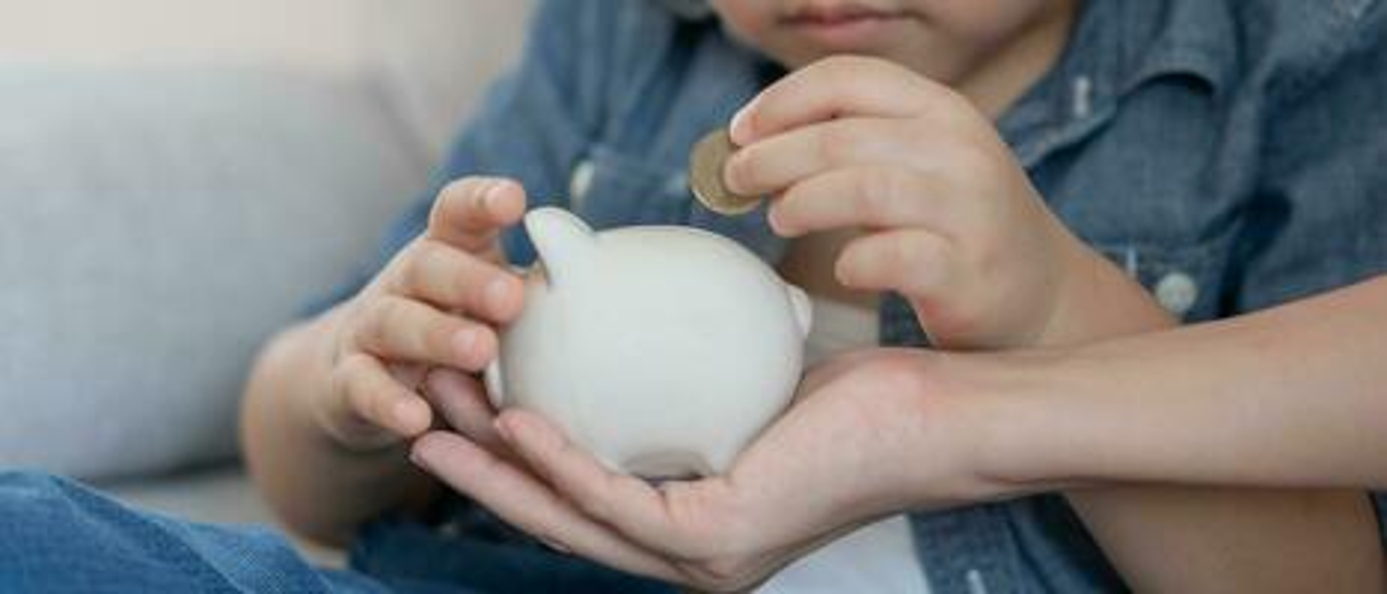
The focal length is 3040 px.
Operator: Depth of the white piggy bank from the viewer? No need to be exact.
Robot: 91 cm.
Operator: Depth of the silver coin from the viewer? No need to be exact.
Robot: 96 cm.
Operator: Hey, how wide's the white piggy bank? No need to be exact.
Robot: 9 cm.
